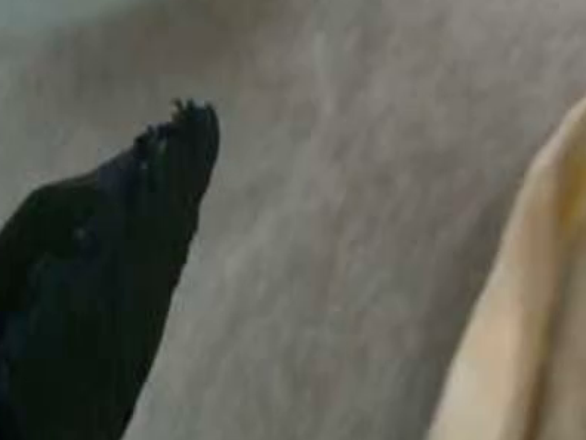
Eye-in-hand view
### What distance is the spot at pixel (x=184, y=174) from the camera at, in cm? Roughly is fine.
approximately 12 centimetres

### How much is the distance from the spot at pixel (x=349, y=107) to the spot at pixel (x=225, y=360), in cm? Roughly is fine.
approximately 10 centimetres

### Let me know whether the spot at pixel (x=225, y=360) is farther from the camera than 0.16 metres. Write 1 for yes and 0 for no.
1

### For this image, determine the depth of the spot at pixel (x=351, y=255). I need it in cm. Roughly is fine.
approximately 27 centimetres

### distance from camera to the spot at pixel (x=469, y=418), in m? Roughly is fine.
approximately 0.18 metres

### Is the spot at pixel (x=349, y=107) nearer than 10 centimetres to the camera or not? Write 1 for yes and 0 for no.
0

